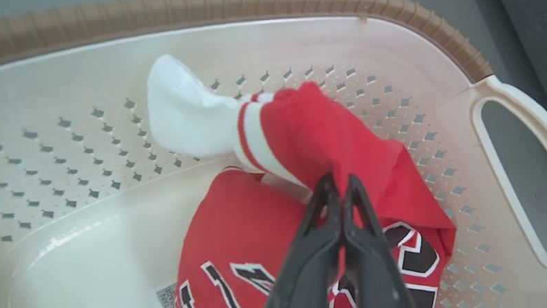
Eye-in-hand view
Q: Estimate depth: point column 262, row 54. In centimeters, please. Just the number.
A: 17.2
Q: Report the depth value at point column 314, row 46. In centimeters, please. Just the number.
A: 17.8
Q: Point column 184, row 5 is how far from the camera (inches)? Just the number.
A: 5.2
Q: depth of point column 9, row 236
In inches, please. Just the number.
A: 8.1
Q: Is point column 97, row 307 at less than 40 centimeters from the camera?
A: Yes
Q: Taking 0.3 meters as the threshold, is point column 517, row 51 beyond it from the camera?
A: Yes
